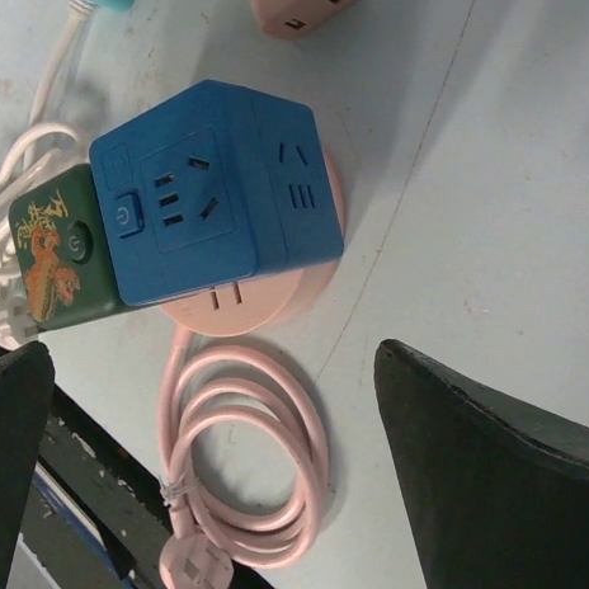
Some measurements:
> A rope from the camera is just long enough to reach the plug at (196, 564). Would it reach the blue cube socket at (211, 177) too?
yes
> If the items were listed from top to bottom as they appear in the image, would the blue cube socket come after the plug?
no
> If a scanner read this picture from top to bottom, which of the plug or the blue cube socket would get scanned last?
the plug
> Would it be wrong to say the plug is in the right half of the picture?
yes
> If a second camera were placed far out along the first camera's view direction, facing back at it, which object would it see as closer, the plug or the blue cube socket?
the plug
